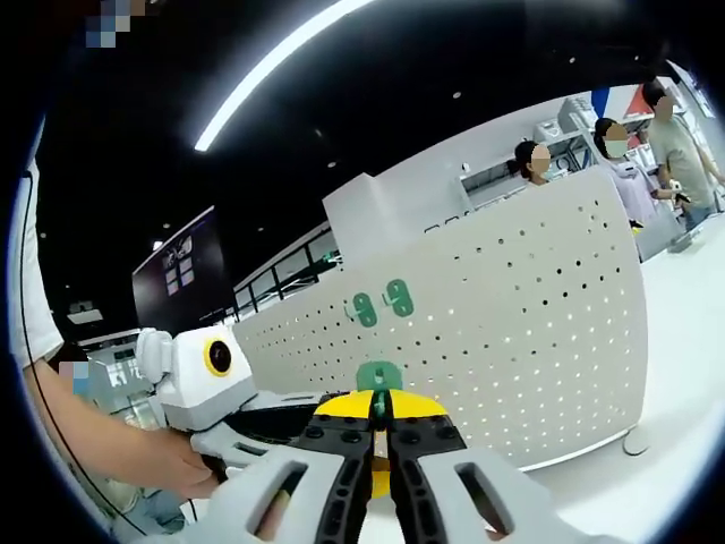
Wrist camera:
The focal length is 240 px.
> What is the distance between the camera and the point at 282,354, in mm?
392mm
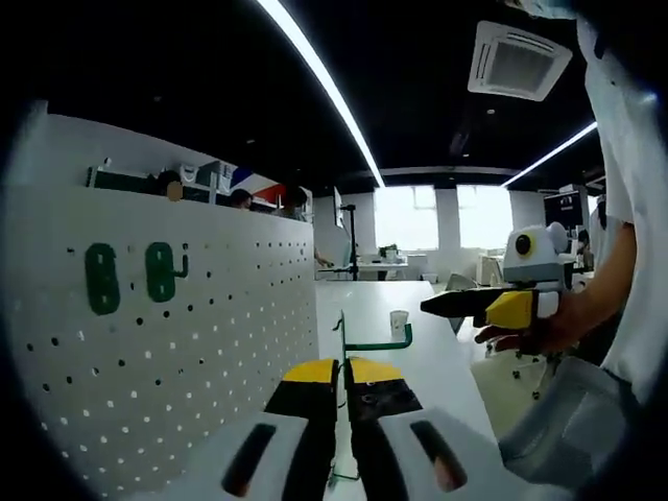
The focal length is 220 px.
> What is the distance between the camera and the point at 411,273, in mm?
3413mm
